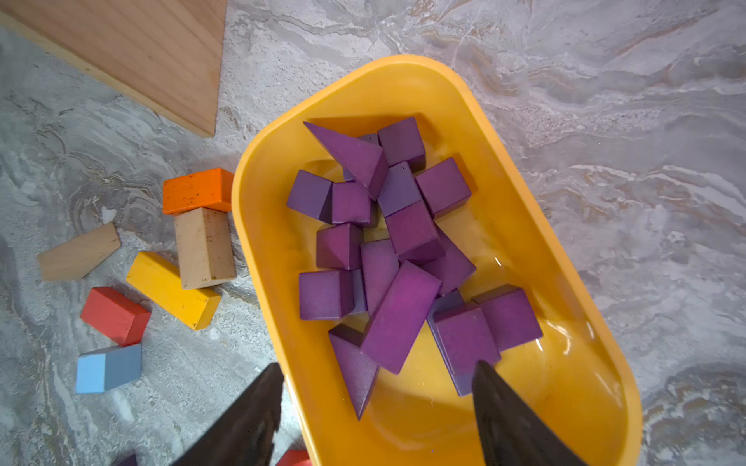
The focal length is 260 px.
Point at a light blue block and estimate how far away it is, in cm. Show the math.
Pixel: (110, 367)
Endpoints: (103, 348), (113, 387)
Size in pixels = √((113 − 103)² + (387 − 348)²) = 40 px
Physical size ≈ 3.2 cm
Distance from the camera = focal length × physical size / size in pixels = 260 × 3.2 / 40 = 20.8 cm
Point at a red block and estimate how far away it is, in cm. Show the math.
Pixel: (112, 314)
Endpoints: (87, 299), (142, 333)
Size in pixels = √((142 − 87)² + (333 − 299)²) = 65 px
Physical size ≈ 6.4 cm
Distance from the camera = focal length × physical size / size in pixels = 260 × 6.4 / 65 = 25.6 cm
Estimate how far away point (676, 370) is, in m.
0.169
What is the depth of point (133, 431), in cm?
24.1
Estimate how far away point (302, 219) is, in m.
0.227
